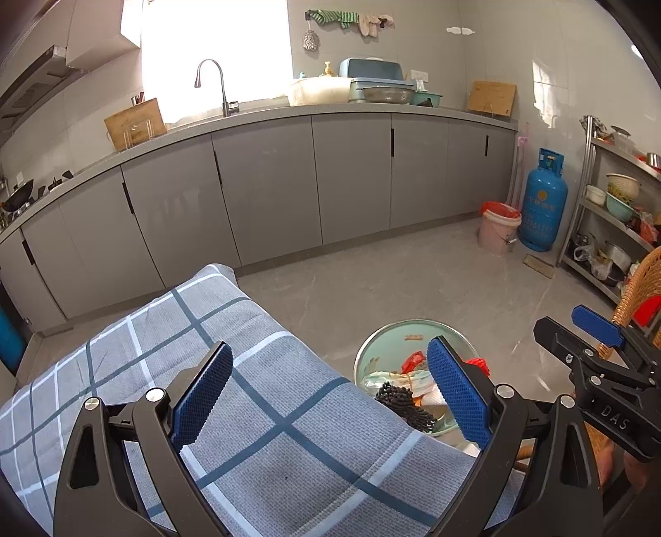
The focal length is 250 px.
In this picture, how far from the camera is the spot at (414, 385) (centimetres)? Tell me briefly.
About 38.6 centimetres.

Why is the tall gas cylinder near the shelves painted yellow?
The gas cylinder is actually blue, not yellow.

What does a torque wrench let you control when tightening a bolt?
The amount of torque applied

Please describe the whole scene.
This is a kitchen with a long curved run of grey cabinets, a bright window and a metal rack of bowls and other kitchenware on the right. In the foreground, dark gripper jaws with blue pads reach over a surface covered in plaid cloth. A round tub holding assorted items sits on the shiny floor beyond it.

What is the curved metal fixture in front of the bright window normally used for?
It is a tap, normally used to supply water at a sink.

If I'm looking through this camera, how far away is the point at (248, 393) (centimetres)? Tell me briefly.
Approximately 25.2 centimetres.

